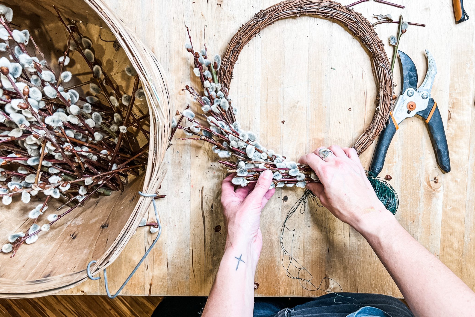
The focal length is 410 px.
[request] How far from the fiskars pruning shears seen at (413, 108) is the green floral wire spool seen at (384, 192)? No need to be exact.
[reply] 133 millimeters.
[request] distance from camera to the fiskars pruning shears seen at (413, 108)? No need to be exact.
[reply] 613 millimeters.
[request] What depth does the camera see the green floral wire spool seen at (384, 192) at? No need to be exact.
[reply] 613 millimeters.
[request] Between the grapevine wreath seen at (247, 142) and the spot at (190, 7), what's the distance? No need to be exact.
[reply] 219 millimeters.
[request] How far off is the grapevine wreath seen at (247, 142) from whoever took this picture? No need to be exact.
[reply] 587 millimeters.
